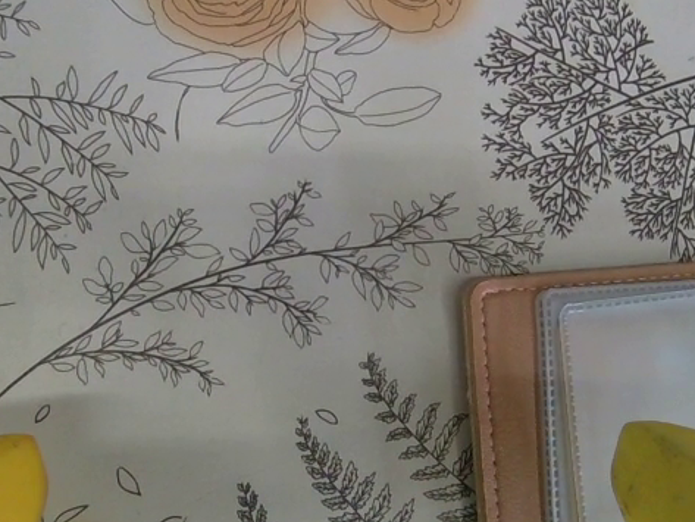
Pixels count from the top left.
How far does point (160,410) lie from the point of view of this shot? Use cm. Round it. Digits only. 12
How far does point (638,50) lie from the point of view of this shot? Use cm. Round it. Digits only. 14
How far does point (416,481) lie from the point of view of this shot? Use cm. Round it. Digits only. 13
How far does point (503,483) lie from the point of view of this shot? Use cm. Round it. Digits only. 13
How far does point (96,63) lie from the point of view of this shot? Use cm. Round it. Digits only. 12
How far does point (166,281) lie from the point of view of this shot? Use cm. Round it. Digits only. 12
